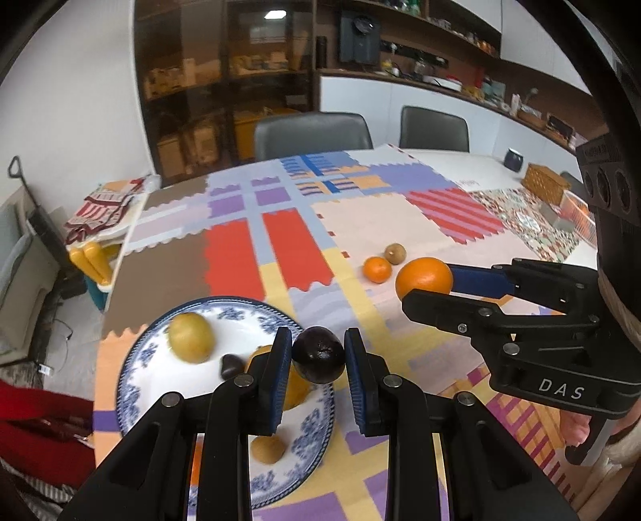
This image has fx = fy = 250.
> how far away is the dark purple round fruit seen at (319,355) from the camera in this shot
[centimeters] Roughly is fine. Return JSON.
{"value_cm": 12}
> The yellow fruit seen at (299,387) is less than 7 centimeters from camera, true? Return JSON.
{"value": false}
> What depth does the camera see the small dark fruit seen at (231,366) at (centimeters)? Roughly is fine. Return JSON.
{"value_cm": 20}
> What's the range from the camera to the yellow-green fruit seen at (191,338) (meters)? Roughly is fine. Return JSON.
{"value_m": 0.20}
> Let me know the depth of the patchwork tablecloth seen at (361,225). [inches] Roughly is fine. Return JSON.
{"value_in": 15}
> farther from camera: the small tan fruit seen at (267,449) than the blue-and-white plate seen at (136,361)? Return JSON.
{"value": false}
